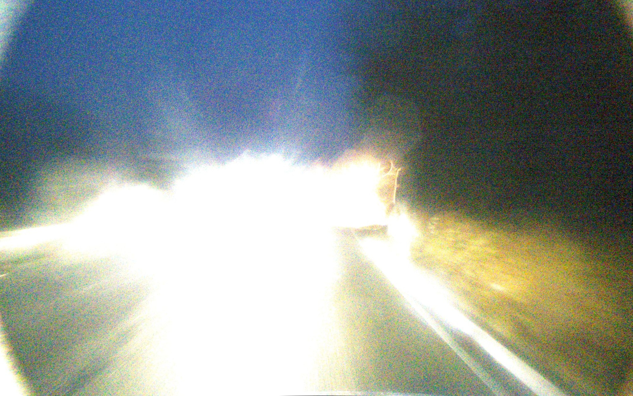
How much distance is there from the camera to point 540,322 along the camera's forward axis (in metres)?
6.12

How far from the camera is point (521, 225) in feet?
36.0

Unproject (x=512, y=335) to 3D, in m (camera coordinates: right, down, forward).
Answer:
(2.03, 1.43, 5.67)

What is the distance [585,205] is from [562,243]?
2.37 meters

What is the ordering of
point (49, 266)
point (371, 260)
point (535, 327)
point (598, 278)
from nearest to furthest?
1. point (535, 327)
2. point (598, 278)
3. point (49, 266)
4. point (371, 260)

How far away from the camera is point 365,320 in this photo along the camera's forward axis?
682 centimetres

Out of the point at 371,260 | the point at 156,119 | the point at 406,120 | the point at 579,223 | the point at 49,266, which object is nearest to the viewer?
the point at 579,223

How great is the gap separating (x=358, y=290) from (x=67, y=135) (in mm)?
11507

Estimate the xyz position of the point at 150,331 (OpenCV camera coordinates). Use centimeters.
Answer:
(-196, 149, 611)

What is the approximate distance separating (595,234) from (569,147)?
4738mm

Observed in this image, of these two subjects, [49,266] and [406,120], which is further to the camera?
[406,120]

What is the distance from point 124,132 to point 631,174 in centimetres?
1388

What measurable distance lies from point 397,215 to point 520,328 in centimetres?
822

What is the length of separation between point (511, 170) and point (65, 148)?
1293cm

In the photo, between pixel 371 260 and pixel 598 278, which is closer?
pixel 598 278

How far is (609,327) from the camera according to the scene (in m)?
5.49

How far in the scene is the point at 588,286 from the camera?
21.5 feet

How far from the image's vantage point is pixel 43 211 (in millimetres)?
15877

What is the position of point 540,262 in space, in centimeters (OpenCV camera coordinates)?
(342, 100, 829)

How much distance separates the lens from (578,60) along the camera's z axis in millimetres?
9569

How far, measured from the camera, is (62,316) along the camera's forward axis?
21.7 ft

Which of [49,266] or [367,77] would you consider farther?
[367,77]

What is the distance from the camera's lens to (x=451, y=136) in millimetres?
18930
